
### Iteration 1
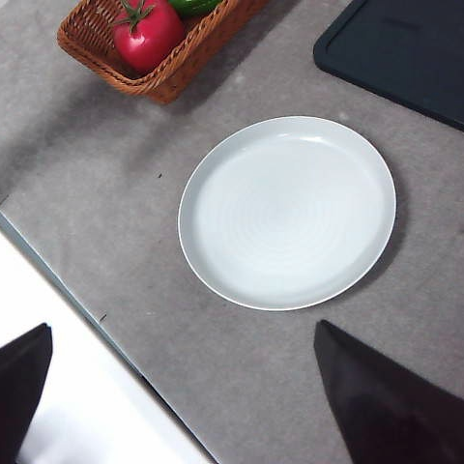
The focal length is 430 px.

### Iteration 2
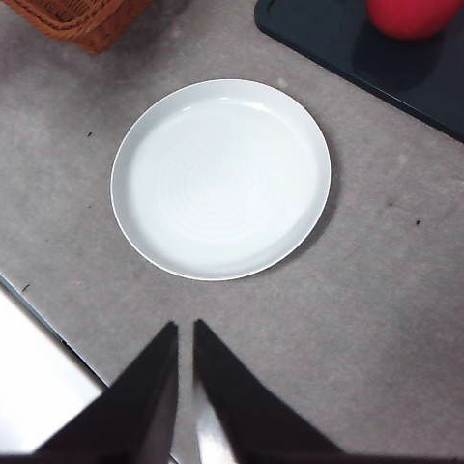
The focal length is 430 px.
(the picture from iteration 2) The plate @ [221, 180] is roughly 18.5 cm across.
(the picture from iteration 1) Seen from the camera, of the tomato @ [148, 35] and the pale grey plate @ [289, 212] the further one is the tomato.
